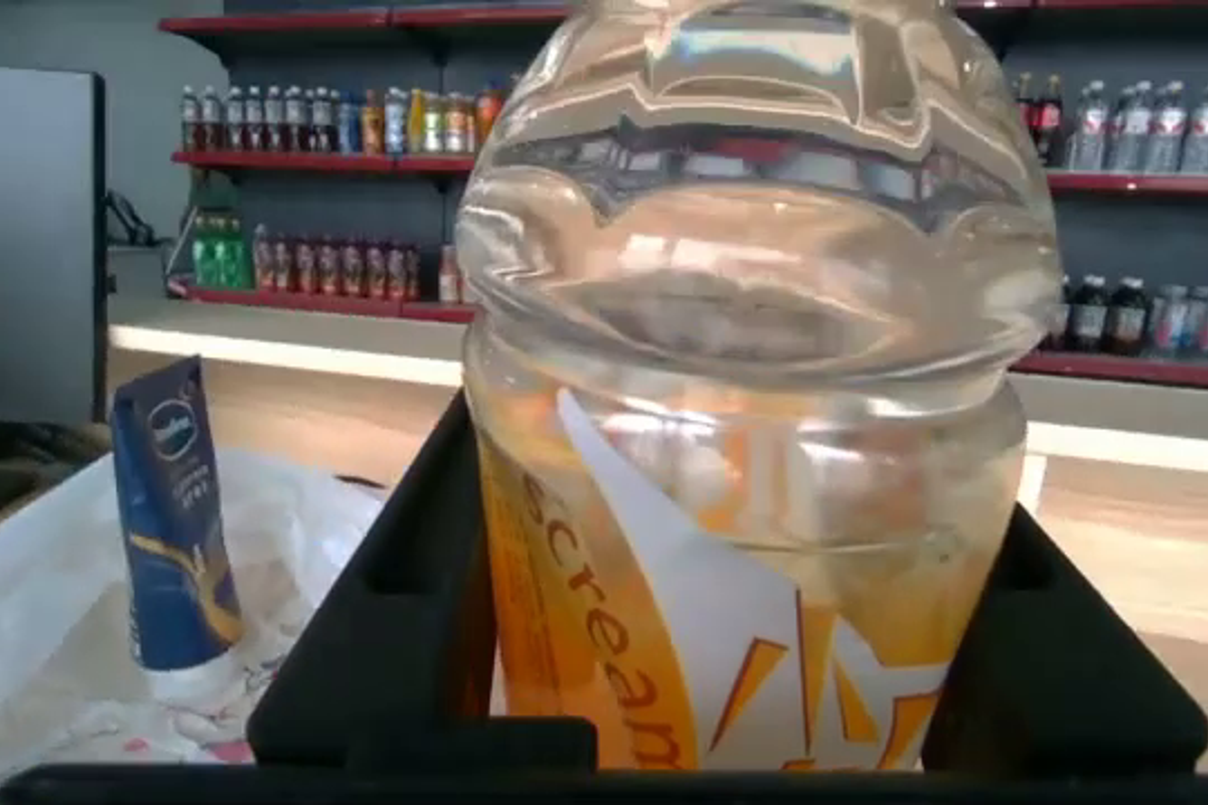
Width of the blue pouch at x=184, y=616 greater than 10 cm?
no
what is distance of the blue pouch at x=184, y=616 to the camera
approx. 40.0 cm
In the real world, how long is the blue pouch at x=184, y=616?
approx. 16.7 cm
